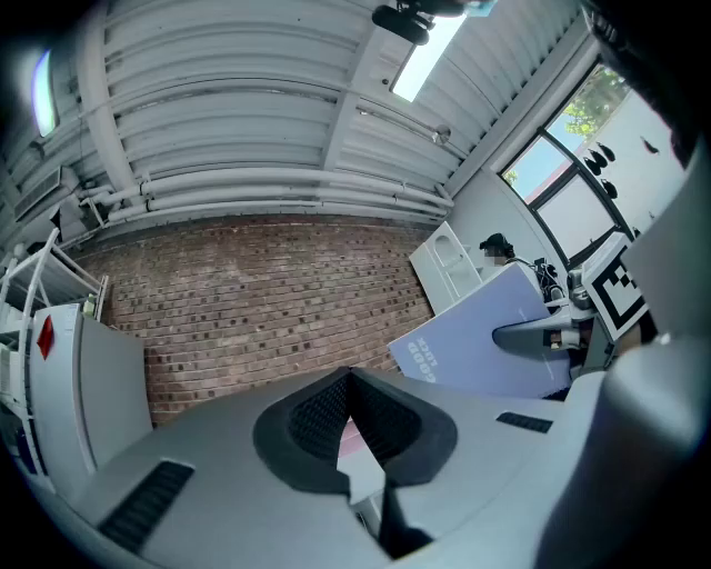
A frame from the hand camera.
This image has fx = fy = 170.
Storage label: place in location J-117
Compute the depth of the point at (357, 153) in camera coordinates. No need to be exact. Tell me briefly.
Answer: Depth: 5 feet.
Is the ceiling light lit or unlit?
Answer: It is lit.
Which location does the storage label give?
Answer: The label gives location J-117.
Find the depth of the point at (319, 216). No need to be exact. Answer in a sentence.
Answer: Its depth is about 5 feet.
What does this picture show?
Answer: It is a fisheye view past a gripper into a room with a brick wall, white ceiling pipes, a large blue-purple panel, and a window on the right.
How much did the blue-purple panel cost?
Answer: The photo can't tell me what it cost.
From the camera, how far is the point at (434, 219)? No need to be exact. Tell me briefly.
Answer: Around 8 feet.
